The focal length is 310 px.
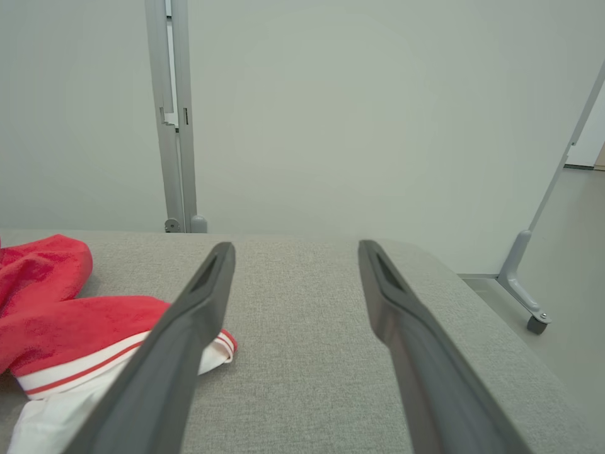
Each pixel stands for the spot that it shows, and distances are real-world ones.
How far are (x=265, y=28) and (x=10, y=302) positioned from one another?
62.9cm

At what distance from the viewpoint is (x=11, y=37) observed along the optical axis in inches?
21.36

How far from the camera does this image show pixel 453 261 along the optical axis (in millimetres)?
971

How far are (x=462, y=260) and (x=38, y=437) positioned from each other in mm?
1034

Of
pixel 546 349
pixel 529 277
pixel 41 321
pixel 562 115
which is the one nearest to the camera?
pixel 41 321

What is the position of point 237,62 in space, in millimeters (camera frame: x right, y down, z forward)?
(-137, -347, 643)

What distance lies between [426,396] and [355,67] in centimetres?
73.4

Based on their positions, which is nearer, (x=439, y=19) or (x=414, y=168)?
(x=439, y=19)

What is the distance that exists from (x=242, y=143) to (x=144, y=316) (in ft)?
1.796

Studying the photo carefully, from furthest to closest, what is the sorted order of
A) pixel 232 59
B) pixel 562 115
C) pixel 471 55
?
pixel 562 115, pixel 471 55, pixel 232 59

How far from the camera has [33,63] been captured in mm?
570

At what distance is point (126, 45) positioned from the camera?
0.588 meters

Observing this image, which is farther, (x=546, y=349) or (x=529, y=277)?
(x=529, y=277)

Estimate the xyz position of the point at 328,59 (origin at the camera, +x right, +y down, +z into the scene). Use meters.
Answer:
(0.055, -0.359, 0.666)

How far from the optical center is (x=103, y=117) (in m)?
0.639

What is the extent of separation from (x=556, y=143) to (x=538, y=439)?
85.4 centimetres

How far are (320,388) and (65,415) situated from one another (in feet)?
0.578

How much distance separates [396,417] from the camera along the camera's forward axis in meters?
0.241

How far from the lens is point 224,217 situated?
0.801 m

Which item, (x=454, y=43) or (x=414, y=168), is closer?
(x=454, y=43)

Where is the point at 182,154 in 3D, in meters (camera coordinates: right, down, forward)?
(-0.282, -0.169, 0.712)

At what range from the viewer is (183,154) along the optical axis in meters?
0.713

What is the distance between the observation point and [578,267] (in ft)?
4.122
